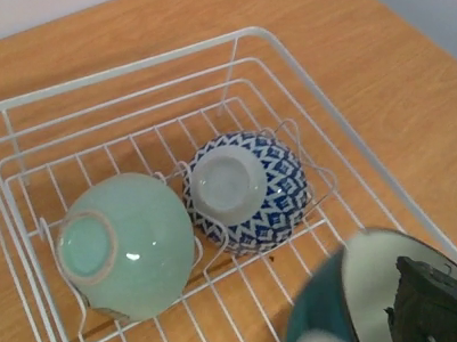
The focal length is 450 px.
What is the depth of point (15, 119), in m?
0.495
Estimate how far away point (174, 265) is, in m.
0.335
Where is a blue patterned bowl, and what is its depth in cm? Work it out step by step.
Location: (244, 182)
Opposite edges: (202, 147), (289, 234)
Size in the image = √((289 − 202)² + (234 − 147)²) = 123 px
Real size ≈ 10.7 cm
Distance from the camera = focal length × real size / size in the image = 450 × 10.7 / 123 = 39.1 cm
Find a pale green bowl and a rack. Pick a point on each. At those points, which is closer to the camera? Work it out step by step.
Pale green bowl: at (125, 238), depth ≈ 32.0 cm
Rack: at (32, 153), depth ≈ 47.1 cm
Compare the depths: 32.0 < 47.1
Answer: pale green bowl
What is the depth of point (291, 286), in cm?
42.7
